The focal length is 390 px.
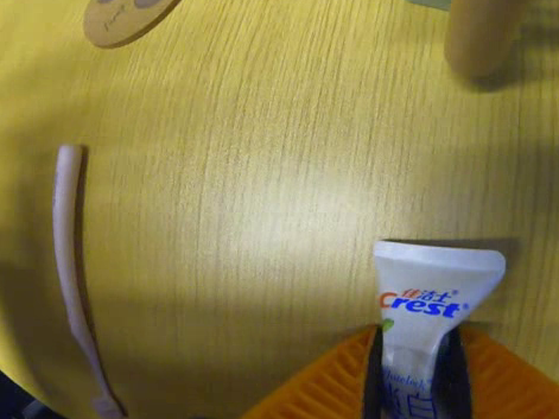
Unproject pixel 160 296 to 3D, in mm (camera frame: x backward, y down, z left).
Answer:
(-183, 49, 63)

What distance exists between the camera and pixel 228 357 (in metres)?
0.171

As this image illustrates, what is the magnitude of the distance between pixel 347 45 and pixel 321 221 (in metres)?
0.086

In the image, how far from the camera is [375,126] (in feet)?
0.477

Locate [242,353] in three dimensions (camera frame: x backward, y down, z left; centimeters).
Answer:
(-16.8, 7.5, 2.2)

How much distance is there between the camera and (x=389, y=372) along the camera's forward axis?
0.118m

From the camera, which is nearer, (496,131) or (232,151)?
(496,131)

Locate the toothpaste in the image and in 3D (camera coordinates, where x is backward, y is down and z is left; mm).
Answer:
[425, 332], at (-117, 49, -46)

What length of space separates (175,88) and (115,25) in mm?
82

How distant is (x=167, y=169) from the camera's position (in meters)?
0.179

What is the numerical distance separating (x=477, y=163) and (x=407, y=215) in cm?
3.6

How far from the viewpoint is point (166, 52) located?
18.2 cm

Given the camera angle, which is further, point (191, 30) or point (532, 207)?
point (191, 30)

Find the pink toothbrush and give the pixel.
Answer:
[69,259]

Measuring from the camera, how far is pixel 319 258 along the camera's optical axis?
0.505ft

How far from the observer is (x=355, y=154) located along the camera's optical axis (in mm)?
148

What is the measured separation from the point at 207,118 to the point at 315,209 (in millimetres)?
70

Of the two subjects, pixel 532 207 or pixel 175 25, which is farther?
pixel 175 25

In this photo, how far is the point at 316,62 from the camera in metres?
0.154
